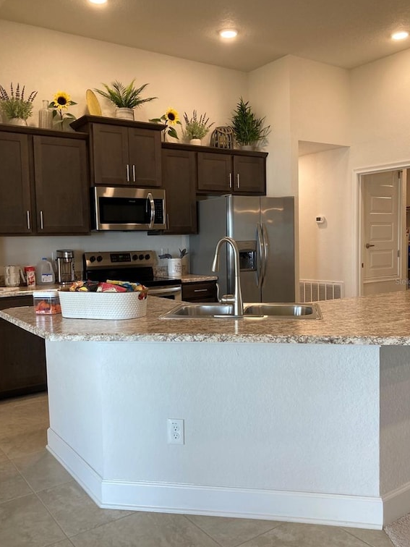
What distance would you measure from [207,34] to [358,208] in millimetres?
2489

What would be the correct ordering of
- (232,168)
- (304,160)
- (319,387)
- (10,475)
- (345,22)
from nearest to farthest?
(319,387) → (10,475) → (345,22) → (232,168) → (304,160)

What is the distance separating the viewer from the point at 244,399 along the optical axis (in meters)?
2.08

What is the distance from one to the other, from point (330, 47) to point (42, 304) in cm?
408

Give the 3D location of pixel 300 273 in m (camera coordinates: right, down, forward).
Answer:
(1.23, 0.01, 6.23)

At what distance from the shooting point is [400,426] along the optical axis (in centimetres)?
206

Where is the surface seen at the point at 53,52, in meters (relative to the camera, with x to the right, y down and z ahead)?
(-1.37, -2.00, 4.37)

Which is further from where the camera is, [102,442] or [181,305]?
[181,305]

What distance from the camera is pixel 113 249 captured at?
187 inches

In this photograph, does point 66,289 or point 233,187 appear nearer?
point 66,289

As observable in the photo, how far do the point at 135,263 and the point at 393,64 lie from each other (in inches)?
135

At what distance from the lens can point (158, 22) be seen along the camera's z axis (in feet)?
13.8

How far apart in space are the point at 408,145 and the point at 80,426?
14.1ft

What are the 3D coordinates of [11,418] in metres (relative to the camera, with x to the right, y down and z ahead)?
(-1.38, 1.04, 3.43)

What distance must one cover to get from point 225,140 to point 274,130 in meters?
0.55

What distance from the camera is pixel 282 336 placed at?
1.77 metres

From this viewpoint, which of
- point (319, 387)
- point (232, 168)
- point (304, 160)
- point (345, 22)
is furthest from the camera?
point (304, 160)

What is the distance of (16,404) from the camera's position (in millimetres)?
3730

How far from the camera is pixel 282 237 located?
4.89 meters

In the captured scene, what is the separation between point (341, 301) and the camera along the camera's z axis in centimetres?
264

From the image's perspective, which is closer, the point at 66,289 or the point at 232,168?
the point at 66,289

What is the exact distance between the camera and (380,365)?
1.94m

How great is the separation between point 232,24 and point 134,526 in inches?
157
